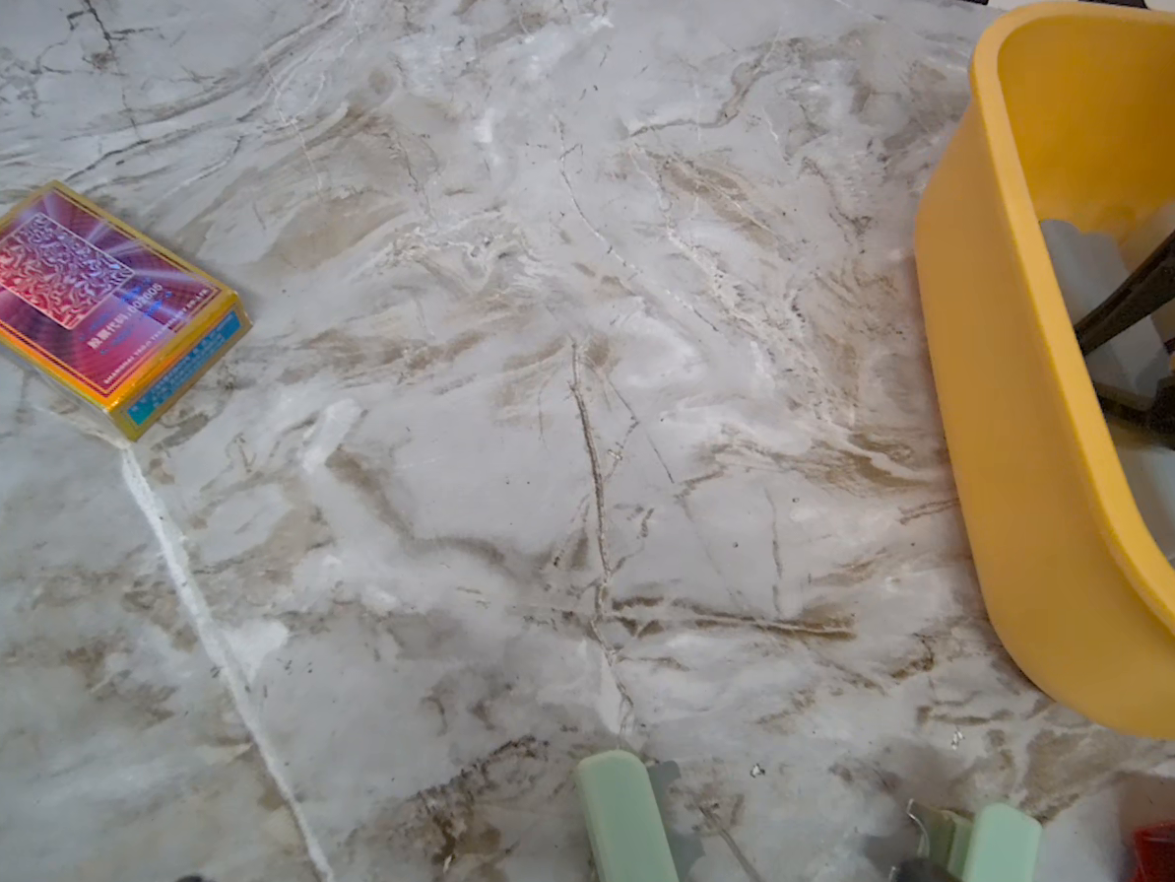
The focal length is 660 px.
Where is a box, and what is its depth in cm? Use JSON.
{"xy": [76, 295], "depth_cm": 22.6}
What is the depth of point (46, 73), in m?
0.298
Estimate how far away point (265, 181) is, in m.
0.279
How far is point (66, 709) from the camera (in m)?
0.190
